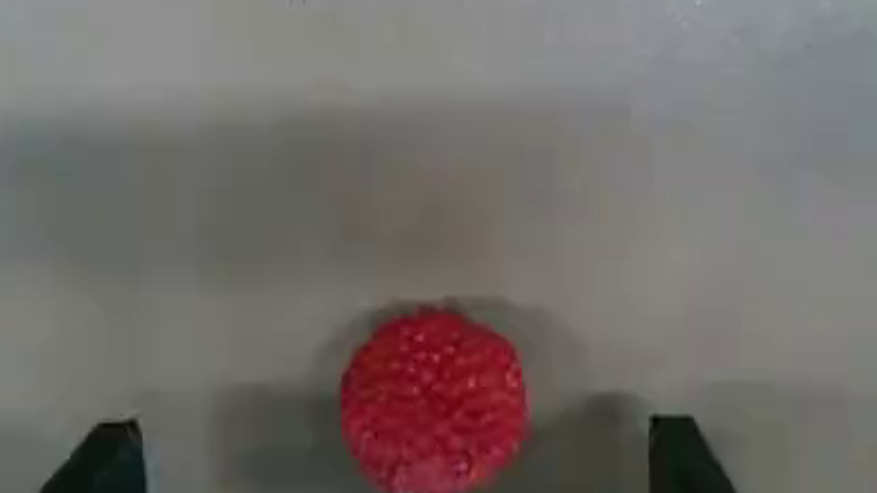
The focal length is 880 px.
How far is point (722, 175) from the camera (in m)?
0.16
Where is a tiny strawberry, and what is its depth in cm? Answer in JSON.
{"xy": [435, 401], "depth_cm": 14.2}
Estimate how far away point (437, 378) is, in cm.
14.3
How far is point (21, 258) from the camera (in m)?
0.16
